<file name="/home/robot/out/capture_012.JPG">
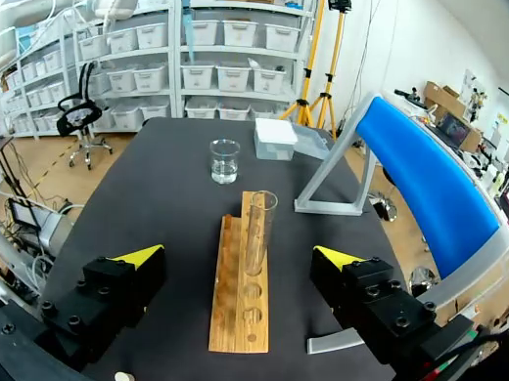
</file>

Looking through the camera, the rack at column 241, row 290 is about 0.22 meters away.
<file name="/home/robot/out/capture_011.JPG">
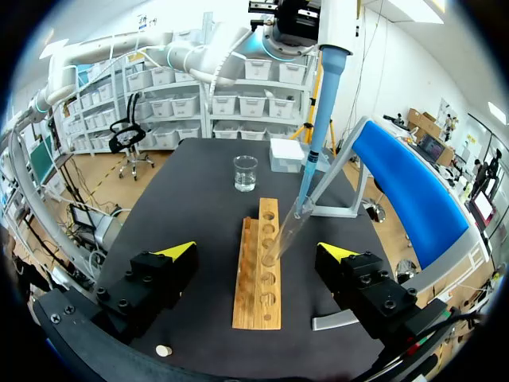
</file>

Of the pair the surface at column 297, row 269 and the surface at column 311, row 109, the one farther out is the surface at column 311, row 109.
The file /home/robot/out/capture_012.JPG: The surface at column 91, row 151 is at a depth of 1.68 meters.
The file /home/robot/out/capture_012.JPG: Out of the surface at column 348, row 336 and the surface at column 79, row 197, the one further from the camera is the surface at column 79, row 197.
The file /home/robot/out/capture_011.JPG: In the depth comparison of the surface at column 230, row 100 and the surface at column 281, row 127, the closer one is the surface at column 230, row 100.
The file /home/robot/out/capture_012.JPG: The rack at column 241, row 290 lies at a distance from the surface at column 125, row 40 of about 2.11 meters.
